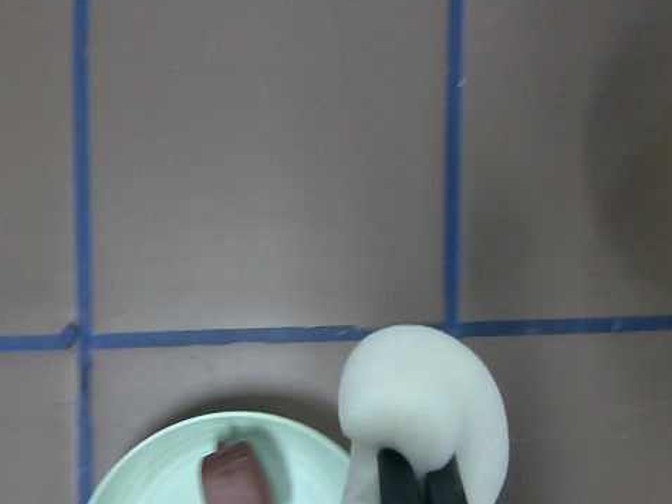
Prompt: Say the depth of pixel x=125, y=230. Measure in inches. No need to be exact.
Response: Around 17 in.

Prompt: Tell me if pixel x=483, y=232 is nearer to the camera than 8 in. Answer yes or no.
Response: No.

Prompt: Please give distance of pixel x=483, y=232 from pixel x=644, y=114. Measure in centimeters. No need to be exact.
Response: About 13 cm, straight-line.

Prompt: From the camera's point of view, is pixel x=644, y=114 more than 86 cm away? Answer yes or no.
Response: No.

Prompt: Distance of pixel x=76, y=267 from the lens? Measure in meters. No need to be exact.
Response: About 0.44 m from the camera.

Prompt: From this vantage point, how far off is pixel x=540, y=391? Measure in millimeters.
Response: About 427 mm.

